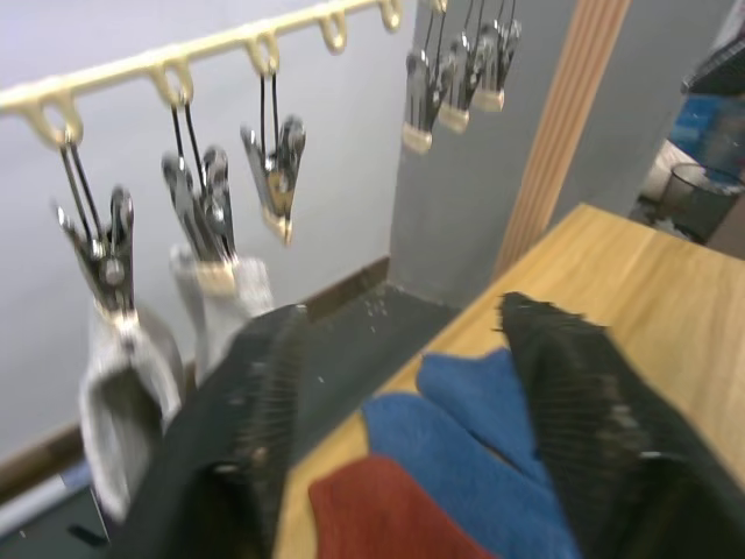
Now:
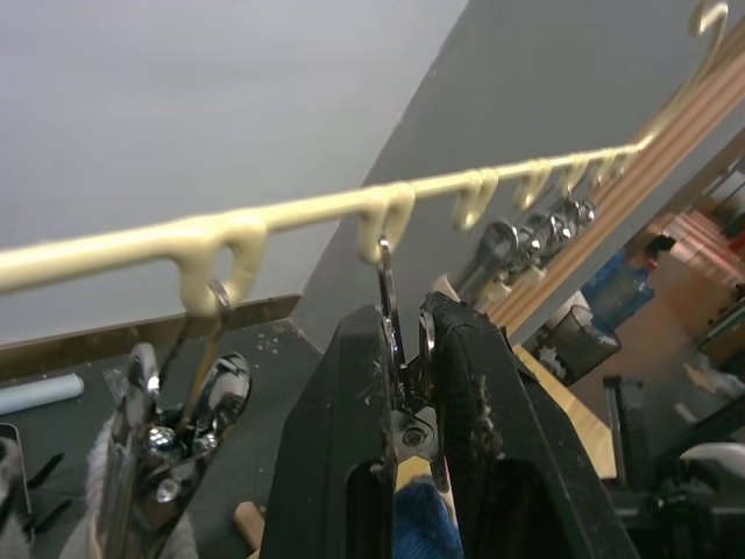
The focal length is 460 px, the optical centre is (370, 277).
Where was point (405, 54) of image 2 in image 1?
out of view
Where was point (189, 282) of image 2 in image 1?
moved
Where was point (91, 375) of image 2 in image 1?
hidden
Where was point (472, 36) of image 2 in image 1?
out of view
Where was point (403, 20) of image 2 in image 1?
out of view
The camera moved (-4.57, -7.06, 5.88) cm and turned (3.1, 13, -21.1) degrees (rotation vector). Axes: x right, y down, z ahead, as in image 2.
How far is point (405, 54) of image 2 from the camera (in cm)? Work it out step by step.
Same point in image 1: out of view, so can't triangulate
Estimated depth ≈ 88.1 cm
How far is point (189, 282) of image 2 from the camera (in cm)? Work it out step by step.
Same point in image 1: it moved, so can't triangulate
Estimated depth ≈ 7.4 cm
